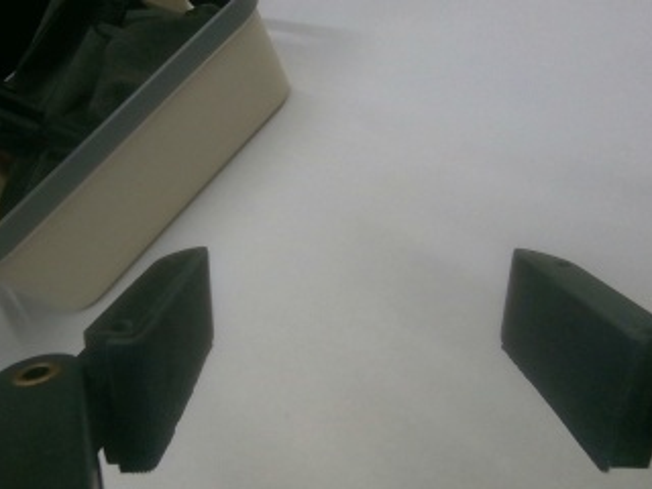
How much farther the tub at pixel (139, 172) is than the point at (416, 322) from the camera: 66 mm.
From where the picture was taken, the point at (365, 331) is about 229 mm away.
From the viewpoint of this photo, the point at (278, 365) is 236 mm away.
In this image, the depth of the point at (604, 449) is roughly 72 mm.
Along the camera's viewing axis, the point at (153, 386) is 69 mm out.
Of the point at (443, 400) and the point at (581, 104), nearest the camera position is the point at (443, 400).
